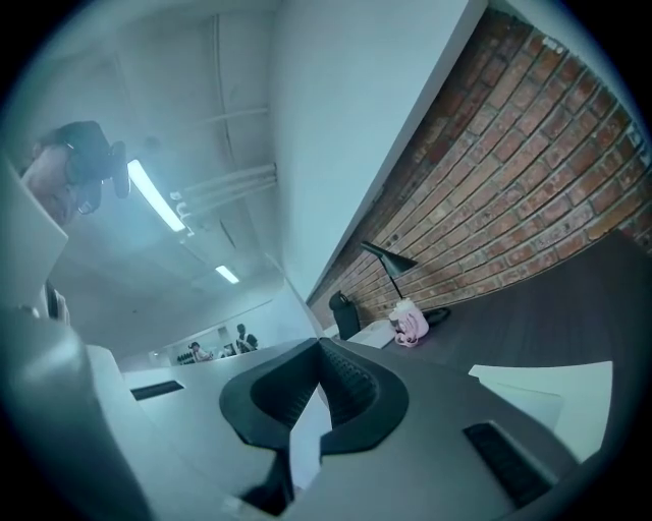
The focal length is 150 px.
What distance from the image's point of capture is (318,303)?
2.90 m

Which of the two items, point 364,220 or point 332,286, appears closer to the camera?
point 364,220

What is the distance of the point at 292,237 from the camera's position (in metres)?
2.17

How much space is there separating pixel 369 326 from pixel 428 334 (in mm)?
390

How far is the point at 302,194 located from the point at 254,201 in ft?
4.41

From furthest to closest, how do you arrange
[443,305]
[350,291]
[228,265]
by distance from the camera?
[228,265], [350,291], [443,305]

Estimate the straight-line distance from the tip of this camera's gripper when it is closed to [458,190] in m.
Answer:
0.68

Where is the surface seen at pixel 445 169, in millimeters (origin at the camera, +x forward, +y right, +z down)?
(441, 456, -350)

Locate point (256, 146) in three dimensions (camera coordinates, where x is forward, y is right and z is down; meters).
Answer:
(1.535, -0.833, -1.422)

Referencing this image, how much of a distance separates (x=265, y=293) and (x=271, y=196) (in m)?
2.99

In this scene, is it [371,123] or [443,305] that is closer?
[371,123]

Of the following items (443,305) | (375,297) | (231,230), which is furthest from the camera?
(231,230)

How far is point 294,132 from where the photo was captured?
3.278ft

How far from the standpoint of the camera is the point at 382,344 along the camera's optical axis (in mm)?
671

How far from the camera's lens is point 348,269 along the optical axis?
54.95 inches

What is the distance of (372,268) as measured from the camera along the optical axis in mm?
1090

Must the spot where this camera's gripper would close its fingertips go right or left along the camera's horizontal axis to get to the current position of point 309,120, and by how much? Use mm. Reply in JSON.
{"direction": "left", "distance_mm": 92}

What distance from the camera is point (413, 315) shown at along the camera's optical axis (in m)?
0.55

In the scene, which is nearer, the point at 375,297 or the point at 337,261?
the point at 375,297

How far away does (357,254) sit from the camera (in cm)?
119.5

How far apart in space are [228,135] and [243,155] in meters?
0.32

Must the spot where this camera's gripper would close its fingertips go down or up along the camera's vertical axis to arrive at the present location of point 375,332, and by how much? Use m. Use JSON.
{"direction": "down", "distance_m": 0.294}

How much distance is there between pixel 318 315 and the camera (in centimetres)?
331.8

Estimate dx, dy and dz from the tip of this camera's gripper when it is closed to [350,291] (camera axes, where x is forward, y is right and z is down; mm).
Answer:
(1412, 272, 243)

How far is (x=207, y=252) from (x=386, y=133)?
10.611ft

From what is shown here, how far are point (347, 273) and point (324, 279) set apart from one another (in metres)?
0.70

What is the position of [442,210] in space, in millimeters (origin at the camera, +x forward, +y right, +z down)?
(522, 481, -212)
